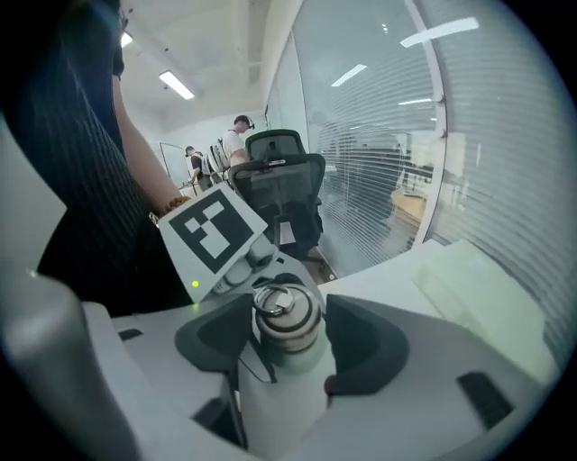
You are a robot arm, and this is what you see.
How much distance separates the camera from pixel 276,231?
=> About 83.5cm.
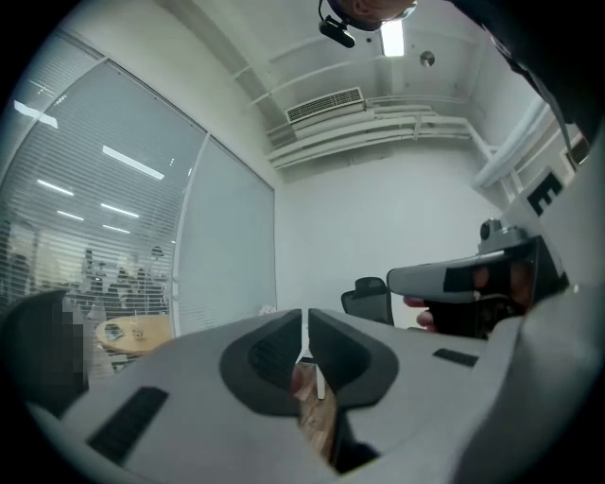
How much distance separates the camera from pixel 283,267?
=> About 176.2cm.
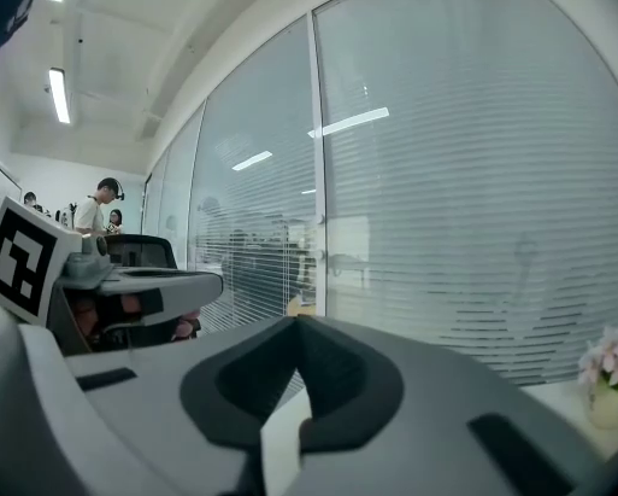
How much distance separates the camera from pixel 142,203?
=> About 256.0cm.
